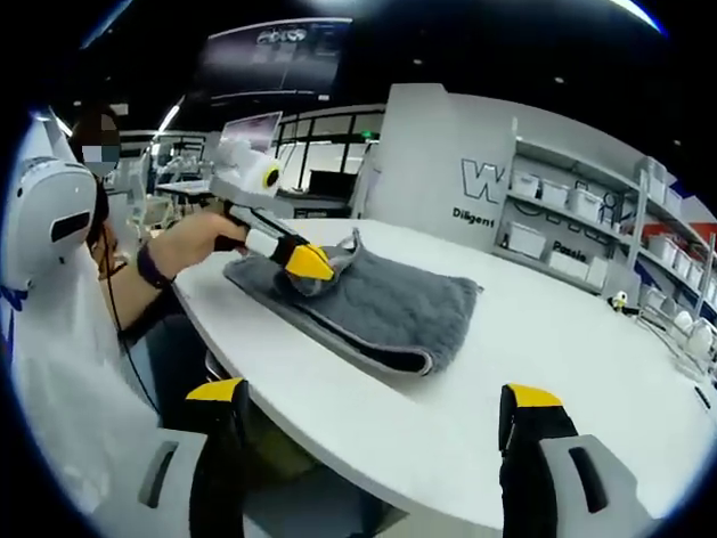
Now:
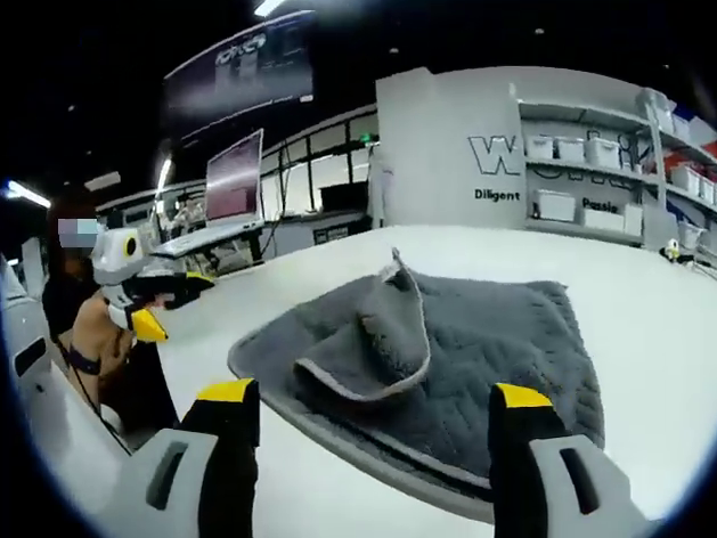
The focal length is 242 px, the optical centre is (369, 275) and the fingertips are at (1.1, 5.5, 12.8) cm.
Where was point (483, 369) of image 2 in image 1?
[386, 299]
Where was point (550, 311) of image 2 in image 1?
[453, 292]
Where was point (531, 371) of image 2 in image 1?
[415, 307]
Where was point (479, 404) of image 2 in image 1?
[377, 313]
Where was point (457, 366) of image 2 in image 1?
[370, 294]
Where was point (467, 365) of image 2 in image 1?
[377, 295]
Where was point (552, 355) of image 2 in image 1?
[437, 309]
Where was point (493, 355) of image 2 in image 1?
[396, 296]
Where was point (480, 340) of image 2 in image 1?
[392, 287]
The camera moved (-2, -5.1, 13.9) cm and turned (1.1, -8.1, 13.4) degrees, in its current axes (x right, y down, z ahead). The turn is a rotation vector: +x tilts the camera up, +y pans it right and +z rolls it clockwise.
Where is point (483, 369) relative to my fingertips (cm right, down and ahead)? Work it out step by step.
Same point in image 1: (386, 299)
Lens distortion: too large to triangulate
Depth by eye ≈ 17.4 cm
Right of the camera ≈ 9.5 cm
Down from the camera ≈ 7.8 cm
From the fingertips = (right, down, depth) − fingertips = (9.5, 7.8, 17.4) − (1.1, 5.5, 12.8) = (8.4, 2.3, 4.6) cm
Between the fingers? no
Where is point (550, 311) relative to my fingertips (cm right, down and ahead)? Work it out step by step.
Same point in image 1: (453, 292)
Lens distortion: too large to triangulate
Depth by eye ≈ 23.8 cm
Right of the camera ≈ 22.6 cm
Down from the camera ≈ 4.5 cm
From the fingertips = (right, down, depth) − fingertips = (22.6, 4.5, 23.8) − (1.1, 5.5, 12.8) = (21.5, -1.0, 11.0) cm
Between the fingers? no
